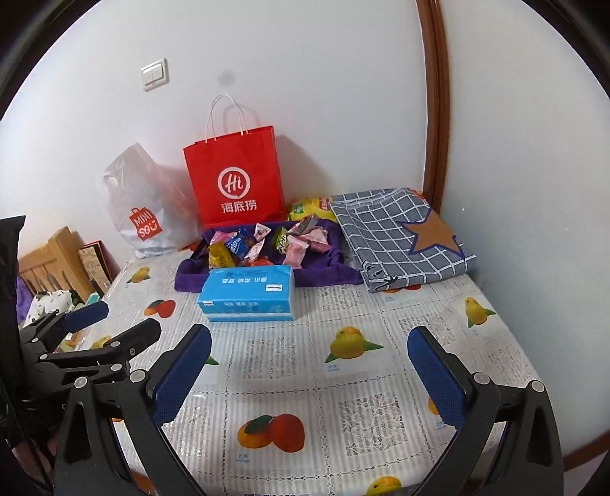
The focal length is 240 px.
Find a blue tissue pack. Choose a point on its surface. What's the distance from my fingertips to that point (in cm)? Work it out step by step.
Where the fingertips would meet: pixel (311, 324), depth ≈ 12.9 cm
Blue tissue pack: pixel (238, 293), depth ≈ 35.6 cm
Forward = object depth - fingertip depth = 35.6 - 12.9 = 22.7 cm
Right of the fingertips ≈ -11.3 cm
Down from the fingertips ≈ 1.6 cm
Total distance = sqrt(forward^2 + right^2 + down^2) = sqrt(22.7^2 + (-11.3)^2 + 1.6^2) = 25.4 cm
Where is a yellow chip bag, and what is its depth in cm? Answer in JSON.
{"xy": [305, 207], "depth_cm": 62.9}
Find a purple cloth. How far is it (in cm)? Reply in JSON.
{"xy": [323, 269], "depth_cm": 42.6}
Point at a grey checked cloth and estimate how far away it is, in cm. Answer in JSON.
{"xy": [369, 218], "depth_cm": 58.4}
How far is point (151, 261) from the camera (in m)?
0.559
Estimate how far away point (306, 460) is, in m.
0.196
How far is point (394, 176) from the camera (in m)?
0.667
